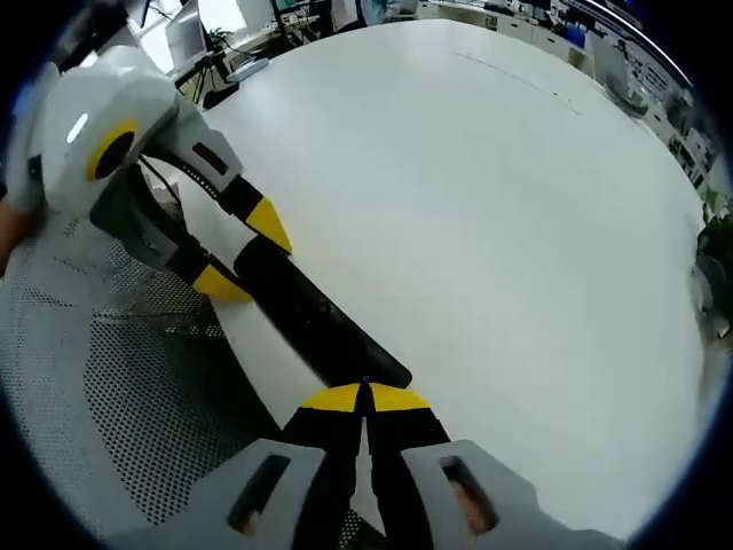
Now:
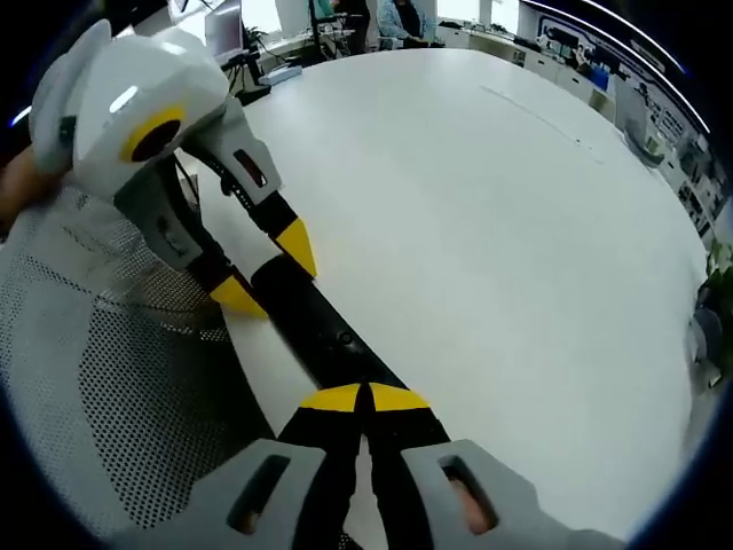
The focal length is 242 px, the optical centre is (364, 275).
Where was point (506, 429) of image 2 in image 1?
[509, 392]
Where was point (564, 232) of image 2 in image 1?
[549, 183]
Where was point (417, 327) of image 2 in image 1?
[402, 292]
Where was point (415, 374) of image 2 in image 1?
[404, 341]
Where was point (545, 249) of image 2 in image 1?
[531, 201]
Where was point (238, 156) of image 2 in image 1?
[197, 149]
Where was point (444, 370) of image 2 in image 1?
[435, 335]
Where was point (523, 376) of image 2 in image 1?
[521, 334]
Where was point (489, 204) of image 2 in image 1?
[466, 162]
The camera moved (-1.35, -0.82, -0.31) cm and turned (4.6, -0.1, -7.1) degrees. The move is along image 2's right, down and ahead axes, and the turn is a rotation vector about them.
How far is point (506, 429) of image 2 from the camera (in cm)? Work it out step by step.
In image 1: (509, 392)
Lens distortion: too large to triangulate
Depth by eye ~ 11.8 cm
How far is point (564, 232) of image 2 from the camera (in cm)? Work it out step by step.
In image 1: (549, 183)
Lens distortion: too large to triangulate
Depth by eye ~ 18.0 cm
